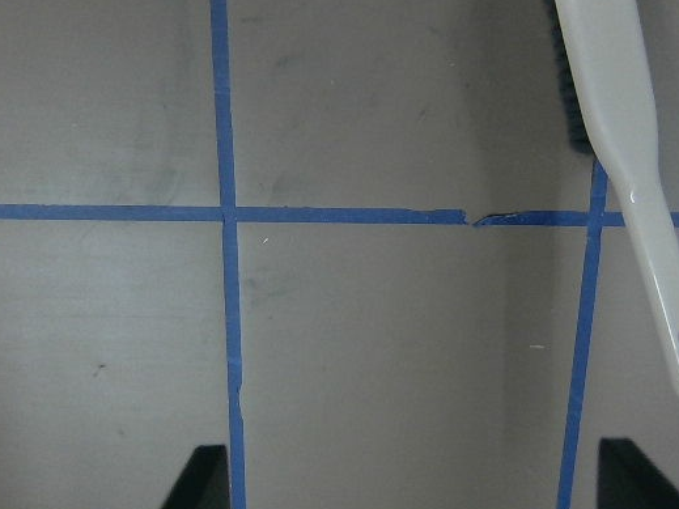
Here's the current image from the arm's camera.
quick q: the spot at pixel x=253, y=488 under 20 centimetres from the cam?
nope
From this vantage point, how far off is the spot at pixel x=433, y=421, in cm?
about 43.4 centimetres
So how far away from us is the spot at pixel x=675, y=254 in this picture, in cm?
about 31.9 centimetres
In the actual world, the spot at pixel x=253, y=488 is how far from the spot at pixel x=548, y=62, in cm?
about 36.1 centimetres
Need depth of the spot at pixel x=88, y=114 from the camera. [cm]
about 38.7 centimetres
How far off is the spot at pixel x=383, y=203 from the spot at pixel x=88, y=114, in cm?
about 19.5 centimetres
Is the spot at pixel x=383, y=203 at less than 20 centimetres from the camera?
nope
How far away does the spot at pixel x=522, y=194 sit from the point where this was shot, in cm?
about 38.5 centimetres
